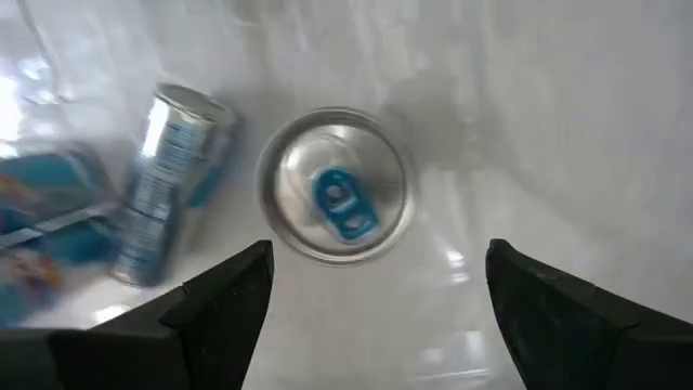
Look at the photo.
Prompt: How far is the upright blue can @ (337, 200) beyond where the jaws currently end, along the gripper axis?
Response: 14.2 cm

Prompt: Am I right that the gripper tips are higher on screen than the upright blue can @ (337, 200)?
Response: no

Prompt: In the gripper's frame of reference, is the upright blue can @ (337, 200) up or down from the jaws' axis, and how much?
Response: 3.4 cm down

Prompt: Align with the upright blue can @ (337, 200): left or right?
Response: left

